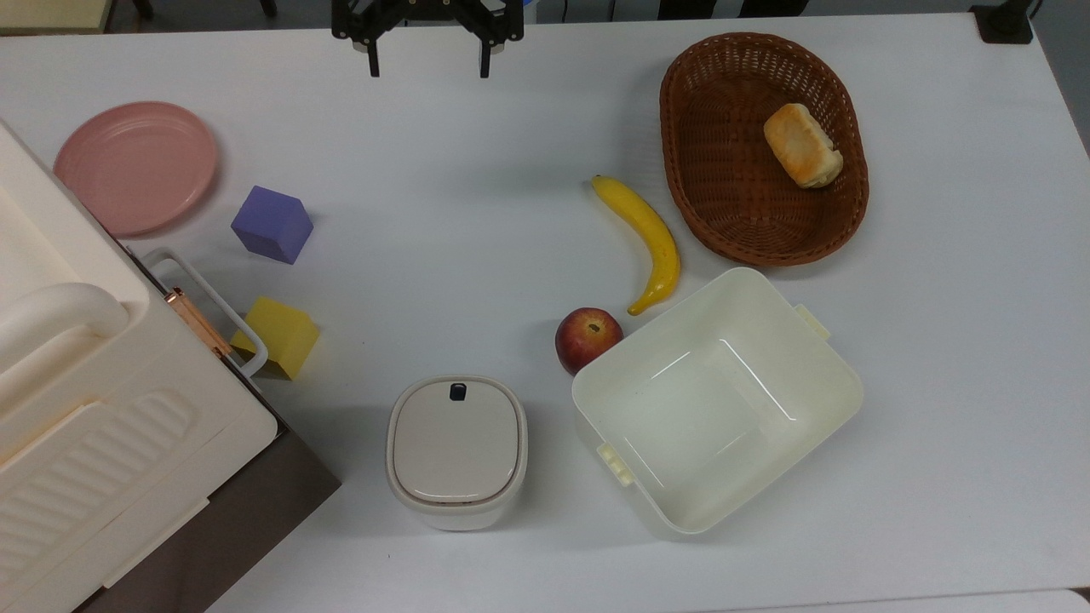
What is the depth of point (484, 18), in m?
0.619
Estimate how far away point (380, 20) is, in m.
0.579
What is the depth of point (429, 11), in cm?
58.4
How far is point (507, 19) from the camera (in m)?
0.597
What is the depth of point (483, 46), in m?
0.625
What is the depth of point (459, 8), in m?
0.576
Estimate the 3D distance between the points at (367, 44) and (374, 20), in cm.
2.8
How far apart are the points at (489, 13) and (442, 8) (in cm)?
4.7
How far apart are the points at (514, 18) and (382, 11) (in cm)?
10.1
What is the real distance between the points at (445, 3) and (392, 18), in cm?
4.3
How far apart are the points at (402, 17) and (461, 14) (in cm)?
4.5
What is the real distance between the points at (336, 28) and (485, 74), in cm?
12.8
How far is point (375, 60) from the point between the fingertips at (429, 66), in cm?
4.7
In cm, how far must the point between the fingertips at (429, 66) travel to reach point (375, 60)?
4.7
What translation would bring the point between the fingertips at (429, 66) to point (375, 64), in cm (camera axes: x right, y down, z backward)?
-4.1, 0.6, 2.4
